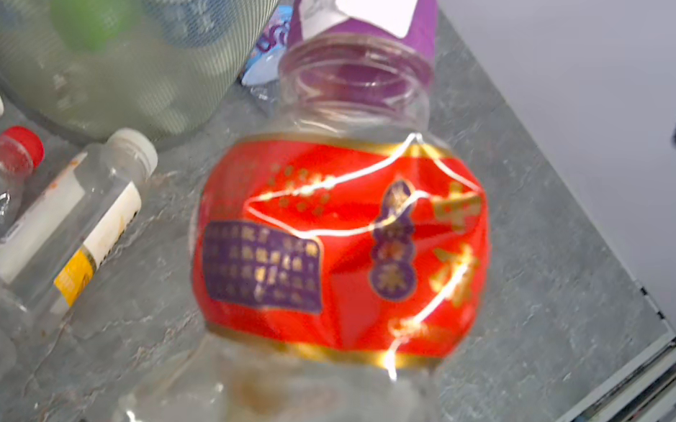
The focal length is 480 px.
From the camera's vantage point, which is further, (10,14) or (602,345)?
(602,345)

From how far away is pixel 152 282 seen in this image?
0.342 m

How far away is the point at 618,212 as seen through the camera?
737 millimetres

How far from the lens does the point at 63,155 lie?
35.0 cm

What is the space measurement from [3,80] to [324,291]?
38.0 centimetres

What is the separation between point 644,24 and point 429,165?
709 millimetres

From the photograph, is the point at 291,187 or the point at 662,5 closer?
the point at 291,187

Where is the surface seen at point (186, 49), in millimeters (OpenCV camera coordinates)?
(-101, -100, 304)

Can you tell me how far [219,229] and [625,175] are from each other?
2.454 ft

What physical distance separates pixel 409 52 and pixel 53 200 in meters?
0.264

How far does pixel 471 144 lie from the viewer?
2.082 ft

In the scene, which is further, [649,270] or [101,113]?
[649,270]

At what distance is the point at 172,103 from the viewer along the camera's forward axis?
13.87 inches

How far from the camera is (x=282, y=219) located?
0.082 m

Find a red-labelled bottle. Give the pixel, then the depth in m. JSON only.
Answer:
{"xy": [338, 249], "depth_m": 0.084}

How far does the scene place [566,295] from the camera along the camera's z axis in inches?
23.05

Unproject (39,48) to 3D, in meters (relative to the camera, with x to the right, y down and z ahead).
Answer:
(-0.202, -0.104, 0.293)

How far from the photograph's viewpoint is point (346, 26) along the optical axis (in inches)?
3.92
